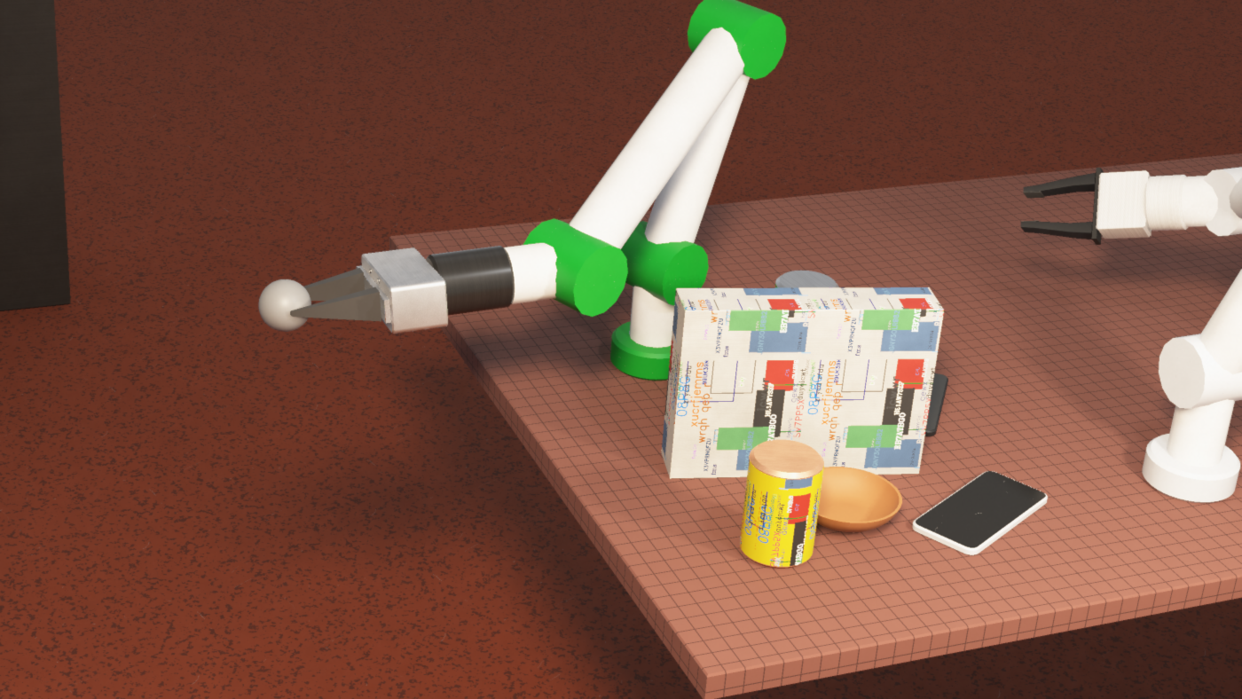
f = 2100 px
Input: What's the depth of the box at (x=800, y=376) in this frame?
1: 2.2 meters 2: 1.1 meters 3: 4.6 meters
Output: 1
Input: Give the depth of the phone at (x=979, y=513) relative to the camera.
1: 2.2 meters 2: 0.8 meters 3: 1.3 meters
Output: 1
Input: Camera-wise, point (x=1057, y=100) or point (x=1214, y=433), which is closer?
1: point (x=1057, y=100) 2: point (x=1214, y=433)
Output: 2
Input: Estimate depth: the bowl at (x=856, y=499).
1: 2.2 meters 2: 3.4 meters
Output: 1
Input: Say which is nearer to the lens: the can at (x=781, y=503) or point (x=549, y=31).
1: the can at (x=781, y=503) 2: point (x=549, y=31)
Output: 1
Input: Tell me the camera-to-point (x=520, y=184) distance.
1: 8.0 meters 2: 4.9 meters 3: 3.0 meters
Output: 2
